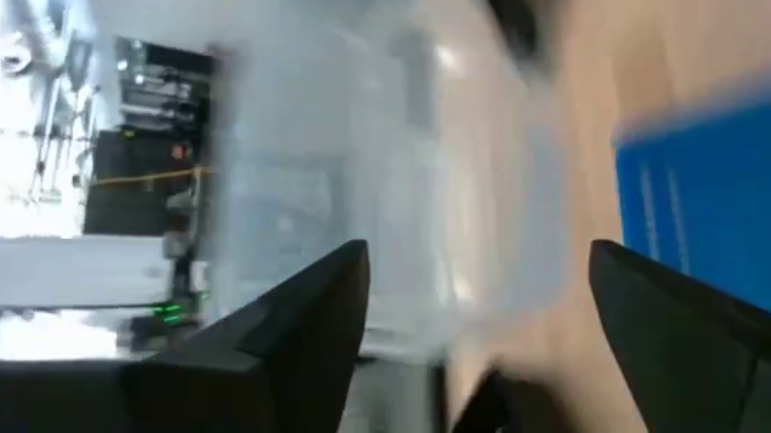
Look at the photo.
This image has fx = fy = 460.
claw tip to the blue basket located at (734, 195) distance:
25 cm.
